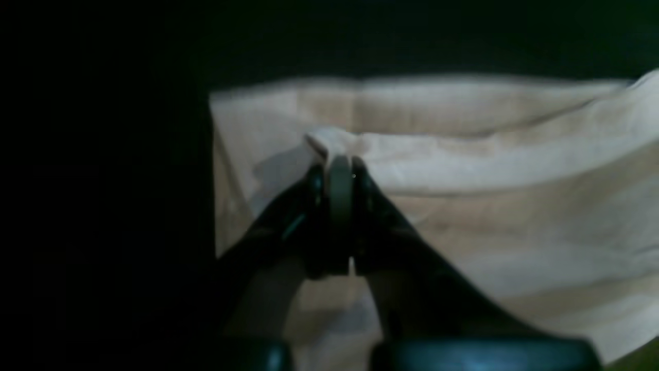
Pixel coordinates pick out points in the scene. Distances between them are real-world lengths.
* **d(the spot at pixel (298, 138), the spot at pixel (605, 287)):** 228 millimeters
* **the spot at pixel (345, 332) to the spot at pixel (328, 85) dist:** 149 millimeters
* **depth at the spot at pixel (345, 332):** 176 millimeters
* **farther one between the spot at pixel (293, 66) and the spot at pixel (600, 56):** The spot at pixel (600, 56)
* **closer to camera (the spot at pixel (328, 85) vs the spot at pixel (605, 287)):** The spot at pixel (328, 85)
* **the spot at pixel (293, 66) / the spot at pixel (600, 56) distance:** 194 millimeters
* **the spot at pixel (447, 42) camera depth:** 161 millimeters
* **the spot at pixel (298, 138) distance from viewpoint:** 153 millimeters
